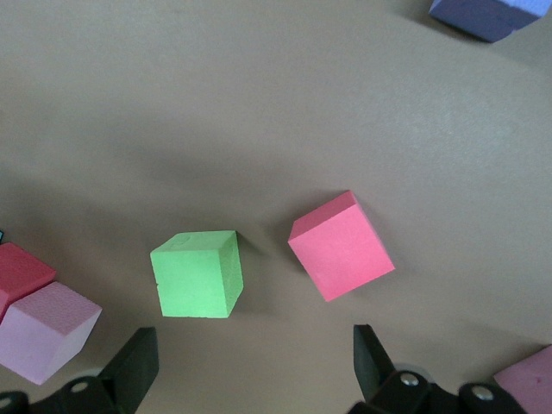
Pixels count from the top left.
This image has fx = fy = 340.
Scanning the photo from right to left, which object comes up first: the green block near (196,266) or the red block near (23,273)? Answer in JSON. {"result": "the green block"}
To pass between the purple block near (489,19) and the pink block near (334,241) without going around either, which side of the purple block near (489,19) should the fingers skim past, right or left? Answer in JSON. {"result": "left"}
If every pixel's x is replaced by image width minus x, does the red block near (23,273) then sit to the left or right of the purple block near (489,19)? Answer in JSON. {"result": "right"}
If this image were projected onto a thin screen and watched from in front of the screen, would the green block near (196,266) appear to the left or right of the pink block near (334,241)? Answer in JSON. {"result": "left"}
